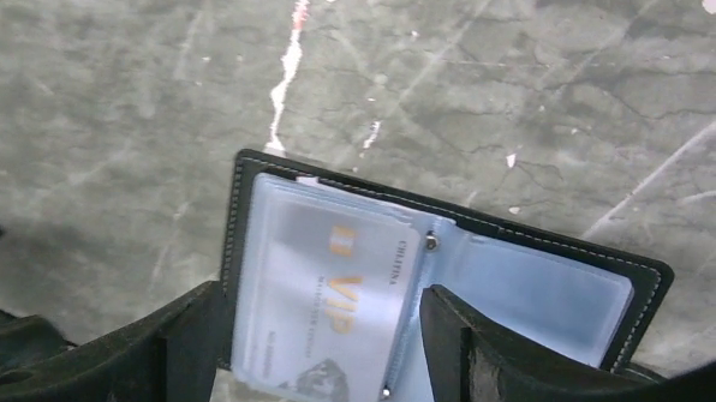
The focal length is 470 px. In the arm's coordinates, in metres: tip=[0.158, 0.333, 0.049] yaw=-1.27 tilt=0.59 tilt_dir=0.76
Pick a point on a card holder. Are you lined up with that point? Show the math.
Card holder: at (333, 255)
Where the gripper would land: (353, 257)
Gap right in the picture ≈ -0.007 m
Gap up in the picture ≈ 0.000 m
Picture right, in the arm's axes = (cos(yaw), sin(yaw)) = (cos(-1.27), sin(-1.27)) = (0.296, -0.955)
Picture up, in the arm's axes = (-sin(yaw), cos(yaw)) = (0.955, 0.296)
Move = gap right × picture right + gap up × picture up = -0.007 × (0.296, -0.955) + 0.000 × (0.955, 0.296) = (-0.002, 0.007) m
Target = tip + move = (0.158, 0.333) + (-0.002, 0.007) = (0.156, 0.340) m
Length of the move = √((-0.002)² + 0.007²) = 0.007 m
Lined up (within 0.02 m)? 0.007 < 0.02, so yes
